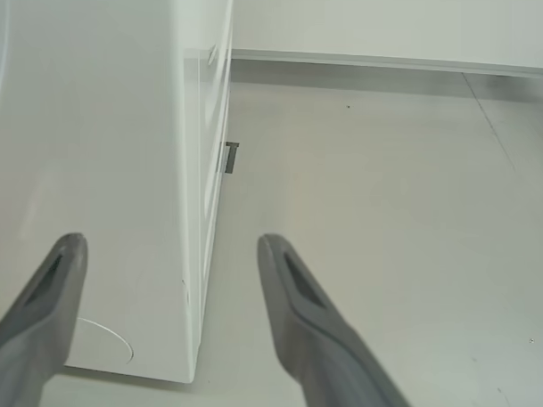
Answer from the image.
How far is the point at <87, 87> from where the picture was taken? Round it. 18 centimetres
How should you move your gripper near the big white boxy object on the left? Slowly, without scraping its surface
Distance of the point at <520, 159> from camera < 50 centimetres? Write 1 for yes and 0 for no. 0
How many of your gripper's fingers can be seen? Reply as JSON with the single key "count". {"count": 2}
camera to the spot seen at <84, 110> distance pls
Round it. 19 centimetres
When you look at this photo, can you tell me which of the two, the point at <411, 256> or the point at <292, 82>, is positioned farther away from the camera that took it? the point at <292, 82>
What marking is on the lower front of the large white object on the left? A thin curved line
